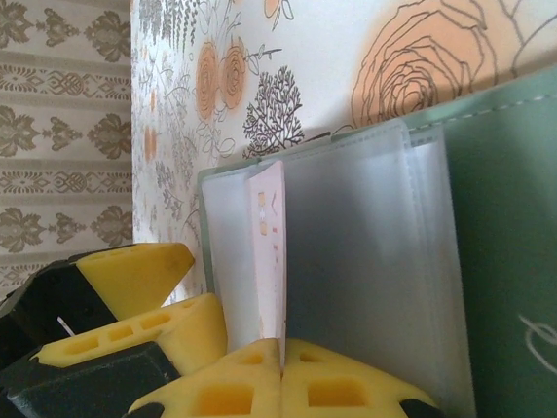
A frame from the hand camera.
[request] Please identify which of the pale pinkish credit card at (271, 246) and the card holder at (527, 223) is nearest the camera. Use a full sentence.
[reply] From the camera's viewpoint, the closer of the pale pinkish credit card at (271, 246) and the card holder at (527, 223) is the card holder.
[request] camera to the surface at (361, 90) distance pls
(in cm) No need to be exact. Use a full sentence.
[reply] The surface at (361, 90) lies at roughly 9 centimetres from the camera.
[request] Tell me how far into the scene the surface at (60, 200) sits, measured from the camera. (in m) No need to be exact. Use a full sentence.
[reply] Looking through the camera, the surface at (60, 200) is about 0.57 metres away.
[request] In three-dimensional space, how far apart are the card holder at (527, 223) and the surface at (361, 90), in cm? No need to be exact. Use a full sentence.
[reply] The distance of the card holder at (527, 223) from the surface at (361, 90) is about 5 centimetres.
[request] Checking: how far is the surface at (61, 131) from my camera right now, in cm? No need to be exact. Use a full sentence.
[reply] The surface at (61, 131) has a depth from the camera of 55 centimetres.
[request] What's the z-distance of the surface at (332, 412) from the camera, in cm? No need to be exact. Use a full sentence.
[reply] Looking through the camera, the surface at (332, 412) is about 6 centimetres away.
